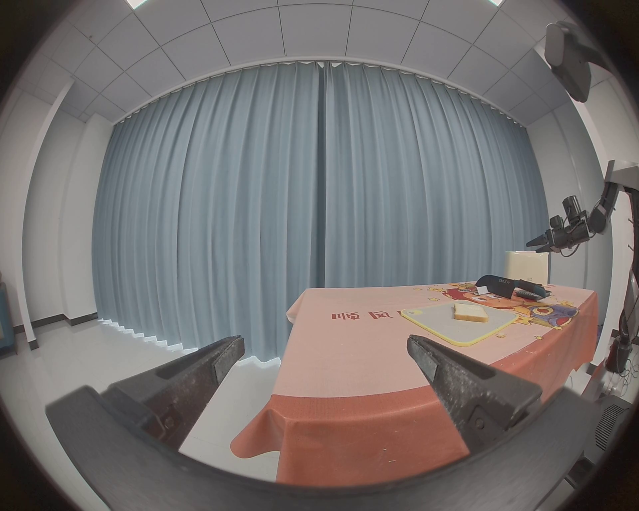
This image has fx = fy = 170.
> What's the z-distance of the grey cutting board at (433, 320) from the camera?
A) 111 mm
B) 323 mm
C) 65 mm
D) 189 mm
B)
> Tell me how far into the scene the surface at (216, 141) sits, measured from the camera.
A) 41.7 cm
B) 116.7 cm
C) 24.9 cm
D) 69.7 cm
B)
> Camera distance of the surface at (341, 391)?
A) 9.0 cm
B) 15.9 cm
B)
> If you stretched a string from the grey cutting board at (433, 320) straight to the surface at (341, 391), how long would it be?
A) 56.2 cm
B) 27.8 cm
B)
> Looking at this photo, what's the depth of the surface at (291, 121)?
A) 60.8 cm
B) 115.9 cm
B)
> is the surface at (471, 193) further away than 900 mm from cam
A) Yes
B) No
A)
